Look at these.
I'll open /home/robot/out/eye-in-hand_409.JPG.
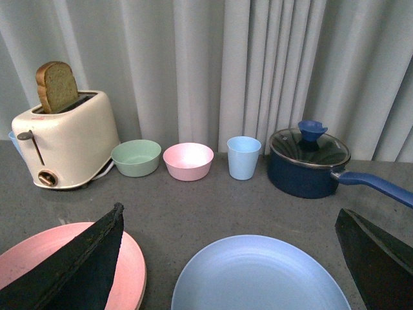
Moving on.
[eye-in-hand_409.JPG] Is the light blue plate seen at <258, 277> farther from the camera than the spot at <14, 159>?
no
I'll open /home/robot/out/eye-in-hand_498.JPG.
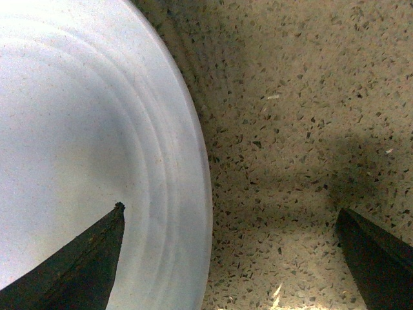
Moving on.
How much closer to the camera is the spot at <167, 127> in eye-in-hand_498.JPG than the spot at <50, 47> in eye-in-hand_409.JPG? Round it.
53 cm
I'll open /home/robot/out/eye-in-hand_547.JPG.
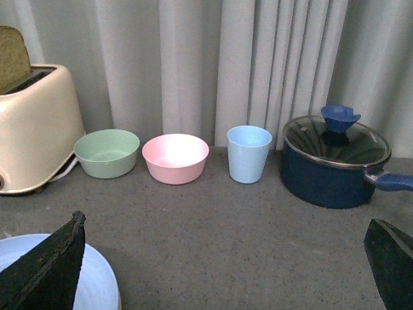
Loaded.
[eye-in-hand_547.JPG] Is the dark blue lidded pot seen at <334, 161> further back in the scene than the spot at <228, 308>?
yes
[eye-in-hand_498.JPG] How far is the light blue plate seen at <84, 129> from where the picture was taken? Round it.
11 cm
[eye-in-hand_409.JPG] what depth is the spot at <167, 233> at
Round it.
45 cm
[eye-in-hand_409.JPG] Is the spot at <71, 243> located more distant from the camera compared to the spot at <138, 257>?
no
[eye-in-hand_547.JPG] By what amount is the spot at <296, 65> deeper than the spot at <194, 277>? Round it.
19 cm
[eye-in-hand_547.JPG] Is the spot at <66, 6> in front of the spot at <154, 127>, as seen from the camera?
yes
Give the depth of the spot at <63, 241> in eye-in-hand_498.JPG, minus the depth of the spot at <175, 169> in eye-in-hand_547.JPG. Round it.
-44 cm
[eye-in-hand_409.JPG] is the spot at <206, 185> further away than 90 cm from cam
no
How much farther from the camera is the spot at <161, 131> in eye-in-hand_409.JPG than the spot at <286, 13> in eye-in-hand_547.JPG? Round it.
15 cm
